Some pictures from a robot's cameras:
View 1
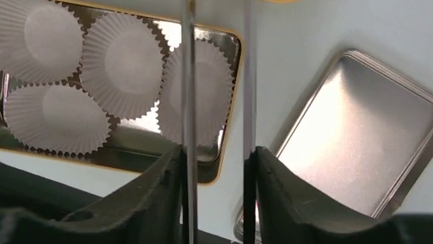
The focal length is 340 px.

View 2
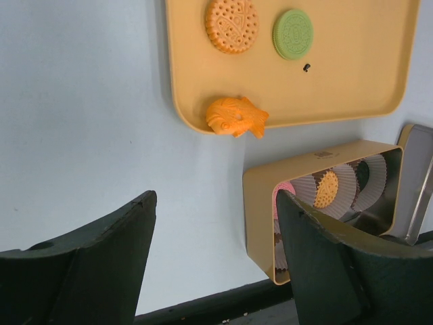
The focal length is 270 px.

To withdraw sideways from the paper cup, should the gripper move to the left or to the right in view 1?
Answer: right
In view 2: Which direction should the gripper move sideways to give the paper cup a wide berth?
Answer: left
